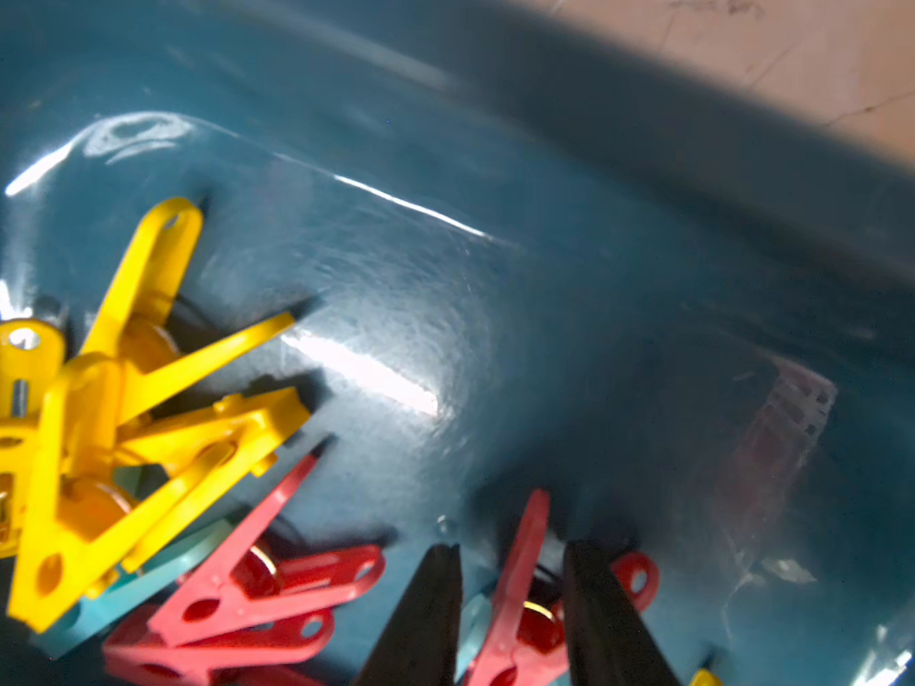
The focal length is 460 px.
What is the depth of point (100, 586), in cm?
9.5
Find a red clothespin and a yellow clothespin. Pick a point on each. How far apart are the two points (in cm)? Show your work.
Red clothespin: pixel (243, 590), depth ≈ 10.0 cm
Yellow clothespin: pixel (22, 348), depth ≈ 9.7 cm
Gap in the image plane ≈ 6.7 cm
Depth gap = 10.0 − 9.7 = 0.3 cm
Distance = √(gap in the image plane² + depth gap²) = √(6.7² + 0.3²) = 6.7 cm
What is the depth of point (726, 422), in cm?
9.7
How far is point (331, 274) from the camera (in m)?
0.096
